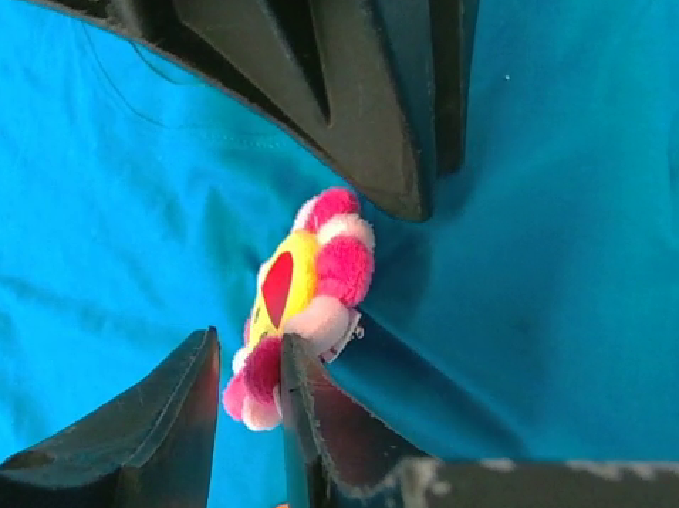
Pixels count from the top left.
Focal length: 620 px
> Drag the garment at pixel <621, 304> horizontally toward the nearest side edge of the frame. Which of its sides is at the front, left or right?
right
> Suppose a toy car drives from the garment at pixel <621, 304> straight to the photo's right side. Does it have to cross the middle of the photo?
no
